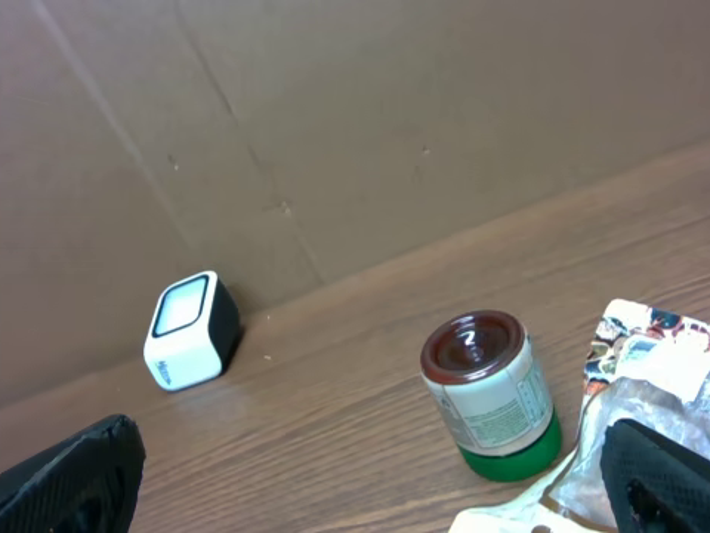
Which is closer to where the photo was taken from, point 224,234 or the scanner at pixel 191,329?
the scanner at pixel 191,329
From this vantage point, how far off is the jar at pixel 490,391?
24.7 centimeters
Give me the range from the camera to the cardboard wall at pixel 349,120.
56.0 centimeters
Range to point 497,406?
25.1 centimeters
